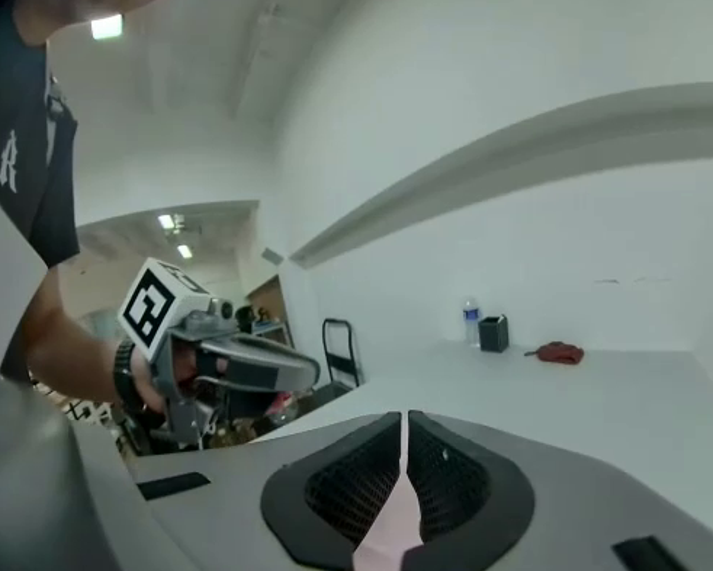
* **the spot at (205, 379) depth:** 0.16 m
* **the spot at (373, 163) distance from viewpoint:** 0.96 m
* **the spot at (324, 307) to the spot at (378, 363) depth separation:** 0.55 m
* **the spot at (442, 496) z distance from camera:** 0.06 m
* **the spot at (382, 369) or the spot at (529, 304) in front:** The spot at (529, 304)
